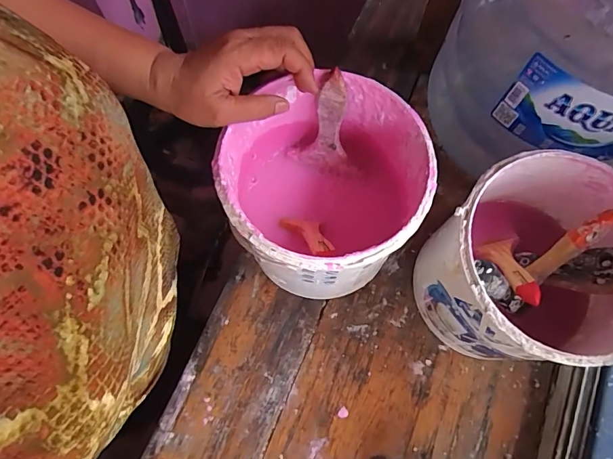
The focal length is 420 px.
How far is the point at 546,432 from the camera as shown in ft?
1.424

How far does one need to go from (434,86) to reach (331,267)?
332mm

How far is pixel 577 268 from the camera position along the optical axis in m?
0.383

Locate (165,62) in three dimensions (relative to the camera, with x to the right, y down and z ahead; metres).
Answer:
(-0.113, -0.135, 0.348)

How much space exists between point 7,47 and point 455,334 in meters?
0.419

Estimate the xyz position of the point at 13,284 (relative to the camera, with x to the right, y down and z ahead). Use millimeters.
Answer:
(-148, 28, 223)

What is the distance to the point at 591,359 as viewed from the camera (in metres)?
0.308

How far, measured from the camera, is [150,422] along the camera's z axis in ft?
3.548

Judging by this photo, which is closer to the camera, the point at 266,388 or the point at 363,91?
the point at 363,91

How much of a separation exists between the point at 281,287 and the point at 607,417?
0.375 meters

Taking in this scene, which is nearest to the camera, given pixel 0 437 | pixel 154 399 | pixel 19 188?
pixel 0 437

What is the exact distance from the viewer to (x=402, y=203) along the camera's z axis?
45.0 centimetres

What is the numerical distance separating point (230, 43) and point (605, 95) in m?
0.300

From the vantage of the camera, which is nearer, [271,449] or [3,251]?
[3,251]

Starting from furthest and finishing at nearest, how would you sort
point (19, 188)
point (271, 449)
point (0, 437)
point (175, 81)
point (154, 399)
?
point (154, 399)
point (271, 449)
point (175, 81)
point (19, 188)
point (0, 437)

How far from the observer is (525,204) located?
1.490ft

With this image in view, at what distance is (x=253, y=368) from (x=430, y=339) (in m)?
0.208

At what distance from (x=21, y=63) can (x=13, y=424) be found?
0.179 meters

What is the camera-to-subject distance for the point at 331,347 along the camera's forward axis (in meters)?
0.486

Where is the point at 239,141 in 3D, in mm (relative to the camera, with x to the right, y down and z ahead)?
(-61, -80, 390)

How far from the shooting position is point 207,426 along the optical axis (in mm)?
461

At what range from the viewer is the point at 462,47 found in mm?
477

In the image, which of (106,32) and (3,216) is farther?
(106,32)
